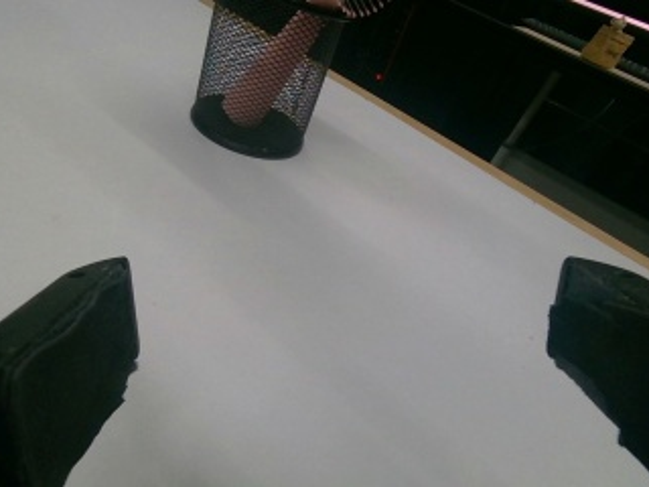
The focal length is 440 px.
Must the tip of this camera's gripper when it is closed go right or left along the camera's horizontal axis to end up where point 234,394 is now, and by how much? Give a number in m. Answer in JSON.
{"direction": "left", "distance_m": 0.036}

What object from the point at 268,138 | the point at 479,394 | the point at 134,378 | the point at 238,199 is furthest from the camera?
the point at 268,138

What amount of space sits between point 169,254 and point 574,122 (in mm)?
1698

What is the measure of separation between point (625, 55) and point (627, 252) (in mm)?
1213

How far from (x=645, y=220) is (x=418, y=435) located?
169.7cm

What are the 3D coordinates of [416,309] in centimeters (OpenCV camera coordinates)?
(4.7, 3.4, 22.9)

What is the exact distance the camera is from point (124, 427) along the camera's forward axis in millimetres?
133

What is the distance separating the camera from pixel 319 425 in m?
0.16

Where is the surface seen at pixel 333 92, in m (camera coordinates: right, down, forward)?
(0.009, -0.159, 0.464)

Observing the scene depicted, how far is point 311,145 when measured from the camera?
0.34 metres

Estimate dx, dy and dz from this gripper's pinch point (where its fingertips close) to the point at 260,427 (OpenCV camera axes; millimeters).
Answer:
(-26, 56, 37)

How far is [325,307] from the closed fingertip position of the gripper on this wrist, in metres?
0.10

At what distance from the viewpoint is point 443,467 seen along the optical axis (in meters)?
0.16

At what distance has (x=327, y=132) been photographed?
0.37 meters

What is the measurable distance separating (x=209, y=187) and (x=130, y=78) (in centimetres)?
14.0

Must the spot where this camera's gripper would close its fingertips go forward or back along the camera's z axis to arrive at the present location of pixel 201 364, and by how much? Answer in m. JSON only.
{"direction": "forward", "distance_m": 0.047}

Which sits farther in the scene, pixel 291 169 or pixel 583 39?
pixel 583 39

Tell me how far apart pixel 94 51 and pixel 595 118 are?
5.346 ft

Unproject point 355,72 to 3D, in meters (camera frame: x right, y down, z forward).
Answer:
(0.144, -0.796, 2.052)

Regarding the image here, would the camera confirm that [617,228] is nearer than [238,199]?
No

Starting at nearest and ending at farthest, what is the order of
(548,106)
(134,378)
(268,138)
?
(134,378) → (268,138) → (548,106)

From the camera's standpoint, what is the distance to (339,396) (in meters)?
0.17

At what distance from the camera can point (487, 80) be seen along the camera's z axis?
1584 millimetres

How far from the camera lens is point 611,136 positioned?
4.972ft

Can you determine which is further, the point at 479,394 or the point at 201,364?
the point at 479,394

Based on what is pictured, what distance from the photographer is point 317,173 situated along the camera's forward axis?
0.31 metres

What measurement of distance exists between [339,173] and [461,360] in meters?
0.16
